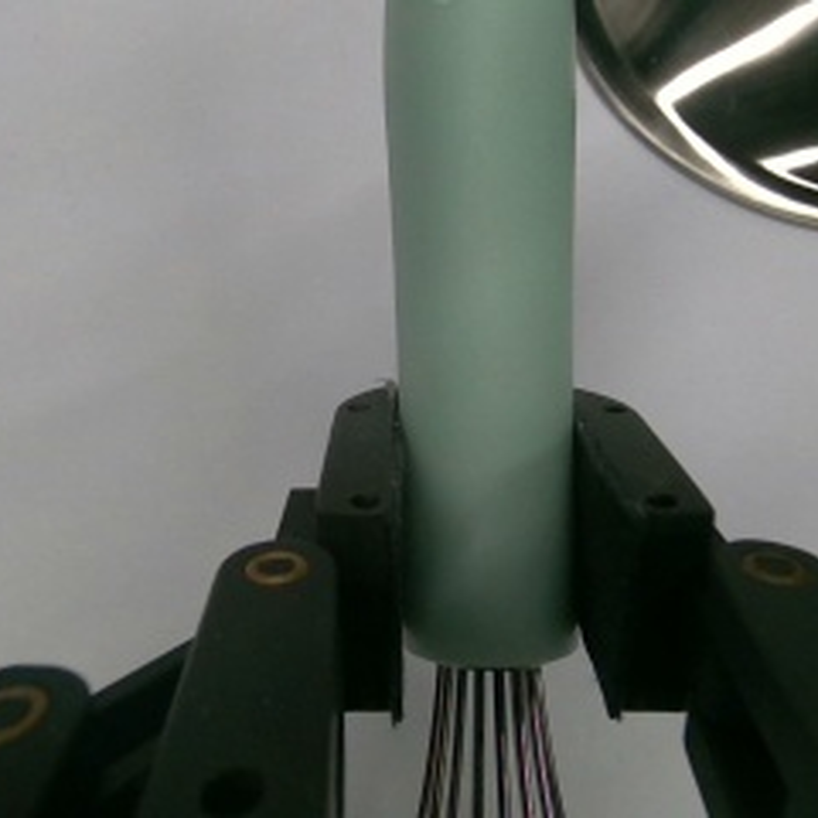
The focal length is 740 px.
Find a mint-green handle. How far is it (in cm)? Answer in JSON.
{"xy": [478, 52], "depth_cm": 7.7}
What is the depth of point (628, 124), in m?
0.18
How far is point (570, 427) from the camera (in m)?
0.09
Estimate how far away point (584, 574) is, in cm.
9.0
